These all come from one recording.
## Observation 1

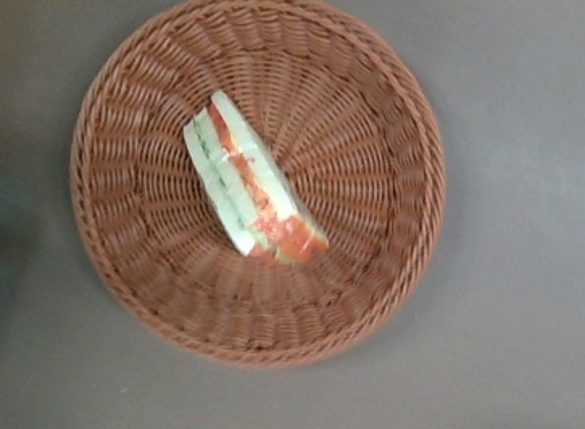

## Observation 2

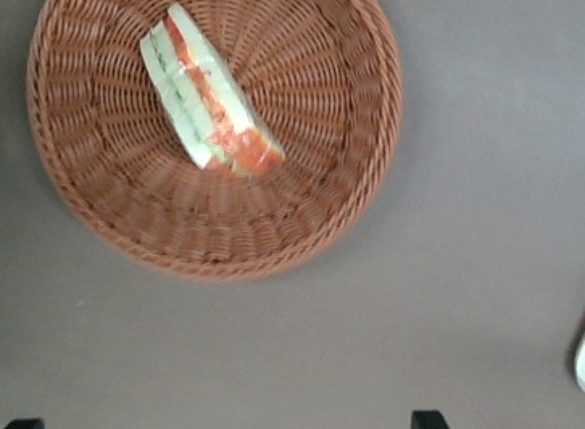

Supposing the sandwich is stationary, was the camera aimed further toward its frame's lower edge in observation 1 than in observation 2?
No.
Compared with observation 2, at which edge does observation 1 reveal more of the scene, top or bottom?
Top.
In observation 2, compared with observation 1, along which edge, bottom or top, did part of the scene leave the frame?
Top.
